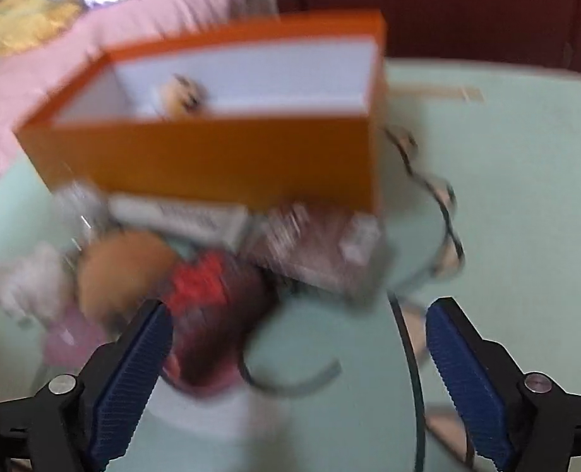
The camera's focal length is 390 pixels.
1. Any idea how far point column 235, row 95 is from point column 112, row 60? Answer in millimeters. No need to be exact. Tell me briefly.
Estimated: 120 mm.
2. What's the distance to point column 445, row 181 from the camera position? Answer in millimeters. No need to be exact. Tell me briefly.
I'd say 209 mm.
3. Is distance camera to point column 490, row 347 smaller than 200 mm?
Yes
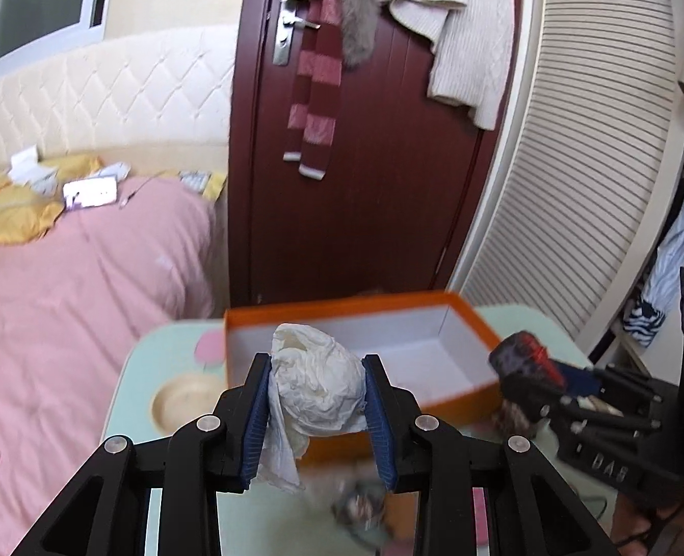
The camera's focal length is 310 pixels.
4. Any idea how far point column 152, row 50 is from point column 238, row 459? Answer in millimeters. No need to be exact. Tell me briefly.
Estimated: 936 mm.
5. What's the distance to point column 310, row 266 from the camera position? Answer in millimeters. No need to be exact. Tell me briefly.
I'd say 1036 mm.
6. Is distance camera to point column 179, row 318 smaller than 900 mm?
Yes
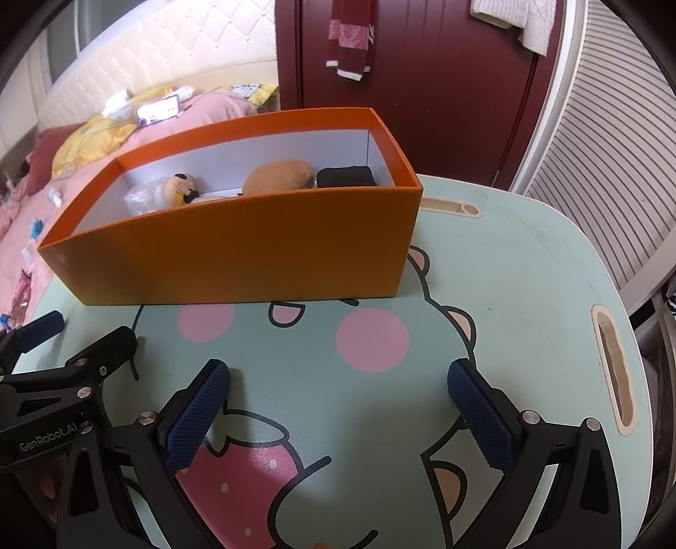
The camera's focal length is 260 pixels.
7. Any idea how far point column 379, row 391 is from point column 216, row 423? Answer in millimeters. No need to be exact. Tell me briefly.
Estimated: 75 mm.
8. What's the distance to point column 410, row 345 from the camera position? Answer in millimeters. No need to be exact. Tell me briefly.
I'd say 121 mm.
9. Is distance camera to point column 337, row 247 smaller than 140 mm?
Yes
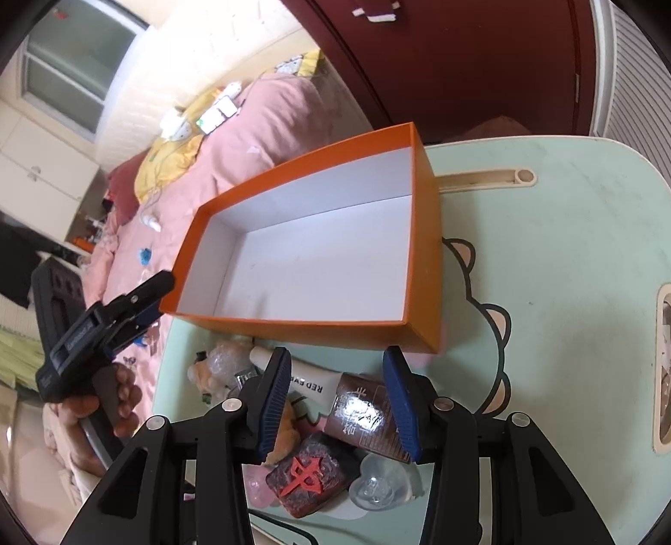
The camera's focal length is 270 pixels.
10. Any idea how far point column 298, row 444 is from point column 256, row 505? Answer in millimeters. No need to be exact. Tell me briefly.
Estimated: 80 mm.
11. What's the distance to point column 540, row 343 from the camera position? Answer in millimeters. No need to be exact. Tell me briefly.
I'd say 113 mm.
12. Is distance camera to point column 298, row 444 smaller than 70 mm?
No
